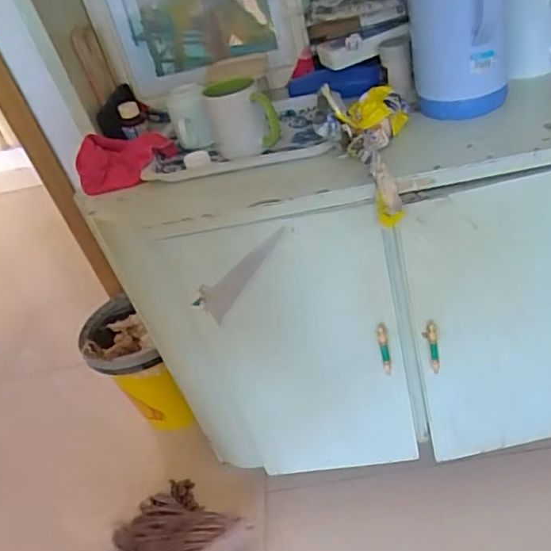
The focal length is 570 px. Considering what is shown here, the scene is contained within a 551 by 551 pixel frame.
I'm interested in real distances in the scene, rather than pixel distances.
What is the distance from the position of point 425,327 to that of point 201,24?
0.639 metres

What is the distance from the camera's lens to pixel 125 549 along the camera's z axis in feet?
3.639

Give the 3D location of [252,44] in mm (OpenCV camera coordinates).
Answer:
(-38, -409, 1038)

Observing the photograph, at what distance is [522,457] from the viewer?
1076mm

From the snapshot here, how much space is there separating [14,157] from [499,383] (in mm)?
2236

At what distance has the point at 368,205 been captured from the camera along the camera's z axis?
729 mm

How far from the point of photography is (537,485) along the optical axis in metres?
1.022

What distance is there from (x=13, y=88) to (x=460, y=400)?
997 millimetres

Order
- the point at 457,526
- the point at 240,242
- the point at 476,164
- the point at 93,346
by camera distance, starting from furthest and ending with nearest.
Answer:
1. the point at 93,346
2. the point at 457,526
3. the point at 240,242
4. the point at 476,164

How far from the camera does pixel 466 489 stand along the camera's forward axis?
3.480 feet

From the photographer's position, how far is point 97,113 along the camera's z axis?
37.33 inches

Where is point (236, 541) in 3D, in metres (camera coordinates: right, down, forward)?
(-0.071, 0.492, 1.046)

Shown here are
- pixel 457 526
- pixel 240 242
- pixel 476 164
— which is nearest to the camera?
pixel 476 164

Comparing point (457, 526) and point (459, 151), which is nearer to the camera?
point (459, 151)

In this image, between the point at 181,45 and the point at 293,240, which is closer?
the point at 293,240

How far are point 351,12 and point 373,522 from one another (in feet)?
3.041

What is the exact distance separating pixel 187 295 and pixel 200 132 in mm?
266

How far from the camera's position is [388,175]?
28.50 inches

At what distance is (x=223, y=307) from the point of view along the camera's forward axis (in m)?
0.849

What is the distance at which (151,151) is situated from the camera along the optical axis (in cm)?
88.8

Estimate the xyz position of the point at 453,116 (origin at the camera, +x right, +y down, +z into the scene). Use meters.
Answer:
(0.256, -0.228, 0.806)

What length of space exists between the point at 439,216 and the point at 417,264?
7.8cm

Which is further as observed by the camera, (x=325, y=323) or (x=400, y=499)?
(x=400, y=499)
